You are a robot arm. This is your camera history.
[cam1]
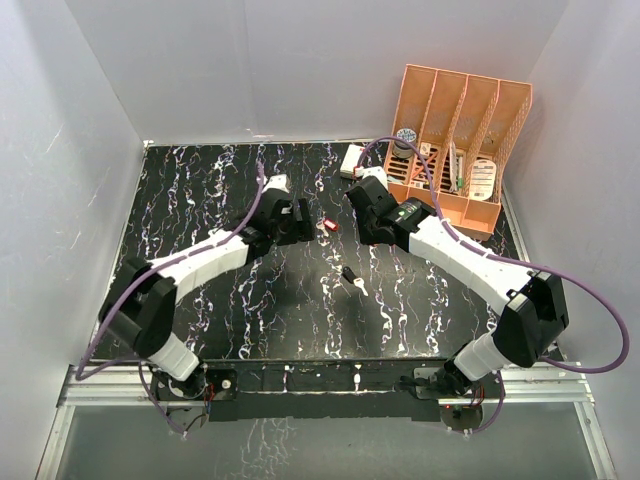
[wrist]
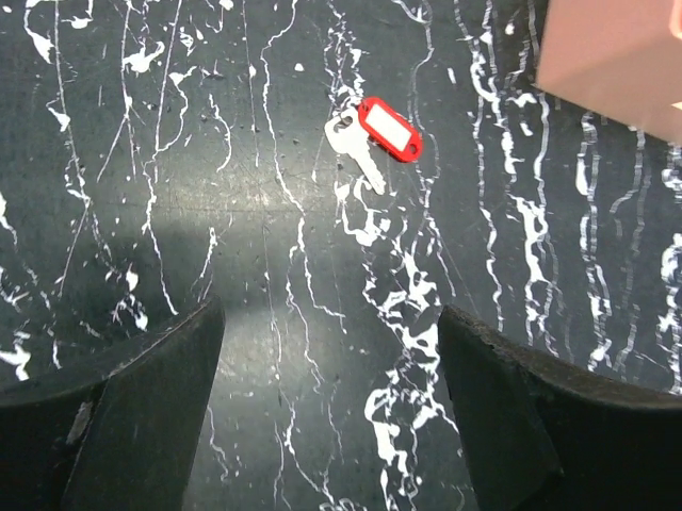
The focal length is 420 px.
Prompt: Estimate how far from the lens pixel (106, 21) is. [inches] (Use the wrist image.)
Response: 7.9 inches

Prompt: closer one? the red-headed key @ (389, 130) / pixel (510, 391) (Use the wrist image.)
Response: pixel (510, 391)

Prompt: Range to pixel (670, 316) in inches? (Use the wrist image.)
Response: 14.2 inches

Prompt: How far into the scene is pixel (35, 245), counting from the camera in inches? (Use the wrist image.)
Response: 7.7 inches

